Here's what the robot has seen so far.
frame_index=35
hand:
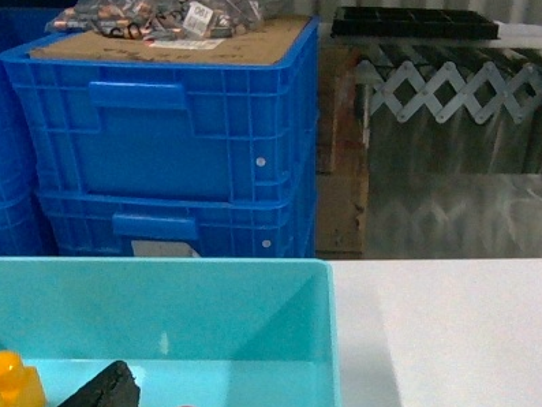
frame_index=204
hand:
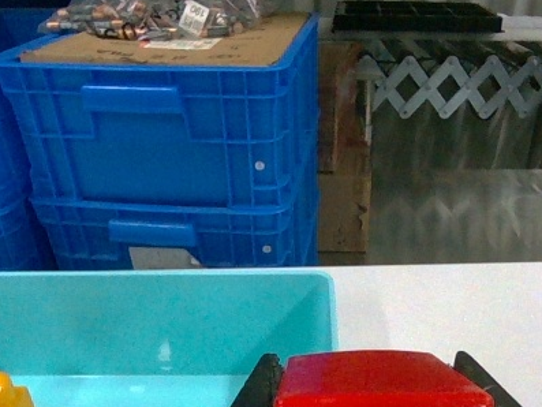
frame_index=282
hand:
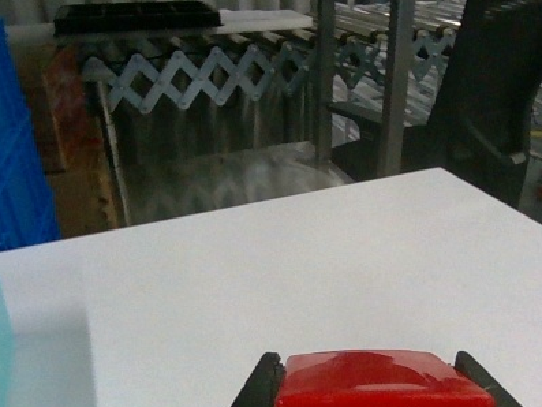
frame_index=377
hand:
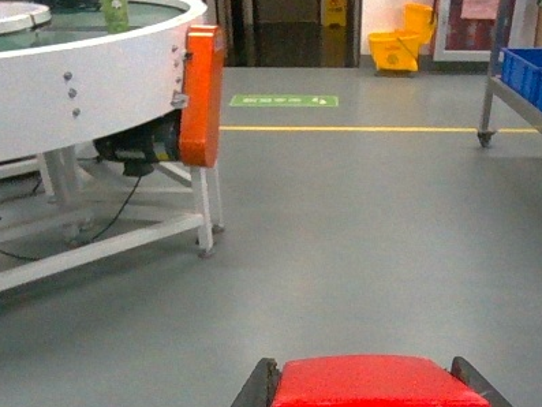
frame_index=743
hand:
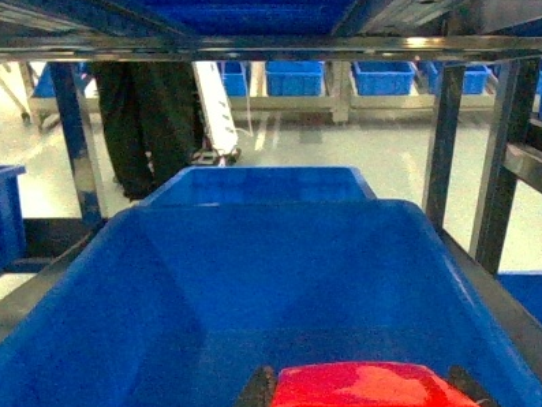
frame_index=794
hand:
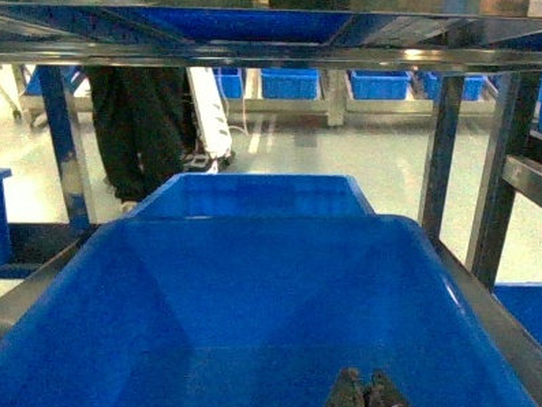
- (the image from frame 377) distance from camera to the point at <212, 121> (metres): 1.823
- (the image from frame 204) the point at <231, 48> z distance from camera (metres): 0.732
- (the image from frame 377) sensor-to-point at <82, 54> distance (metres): 1.443
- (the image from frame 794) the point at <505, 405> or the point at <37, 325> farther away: point at <37, 325>
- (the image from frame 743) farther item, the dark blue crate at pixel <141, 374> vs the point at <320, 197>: point at <320, 197>
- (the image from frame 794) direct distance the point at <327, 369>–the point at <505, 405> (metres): 0.321
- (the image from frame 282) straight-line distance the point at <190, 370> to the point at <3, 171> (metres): 0.496
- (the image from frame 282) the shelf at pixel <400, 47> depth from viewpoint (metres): 1.136
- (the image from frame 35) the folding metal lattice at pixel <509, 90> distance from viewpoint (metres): 1.496
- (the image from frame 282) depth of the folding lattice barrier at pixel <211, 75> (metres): 1.732
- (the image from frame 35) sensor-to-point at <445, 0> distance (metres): 2.044
